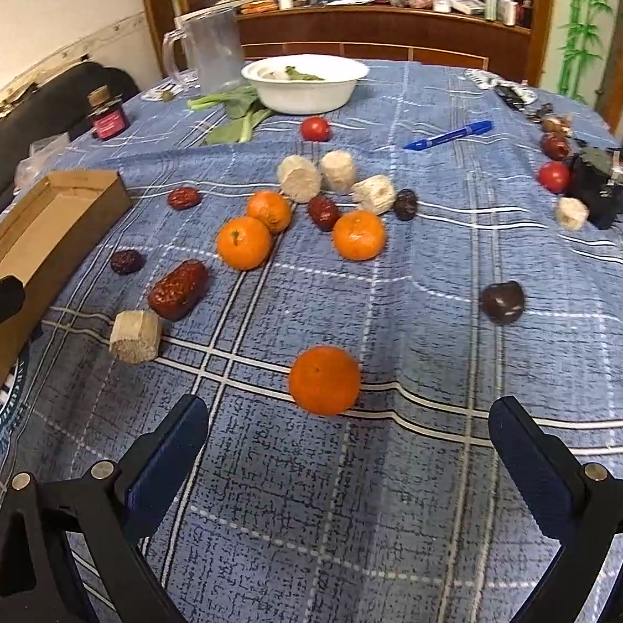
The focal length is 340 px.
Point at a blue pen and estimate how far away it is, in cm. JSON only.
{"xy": [477, 128], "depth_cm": 32.9}
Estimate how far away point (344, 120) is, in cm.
34.5
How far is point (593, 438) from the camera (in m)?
0.138
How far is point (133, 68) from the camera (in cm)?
110.0
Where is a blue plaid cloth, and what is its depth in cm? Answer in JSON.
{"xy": [385, 517], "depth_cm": 12.9}
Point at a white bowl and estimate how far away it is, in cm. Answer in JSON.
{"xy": [290, 98], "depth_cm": 32.8}
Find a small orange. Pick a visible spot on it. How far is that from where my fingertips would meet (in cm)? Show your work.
Where the fingertips would meet: pixel (350, 392), depth ≈ 12.9 cm
Small orange: pixel (323, 377), depth ≈ 14.8 cm
Ahead = object depth − fingertip depth = 14.8 − 12.9 = 1.9 cm
Right of the fingertips ≈ -1.2 cm
Down from the fingertips ≈ -0.1 cm
Straight-line distance = √(ahead² + right² + down²) = √(1.9² + (-1.2)² + (-0.1)²) = 2.2 cm
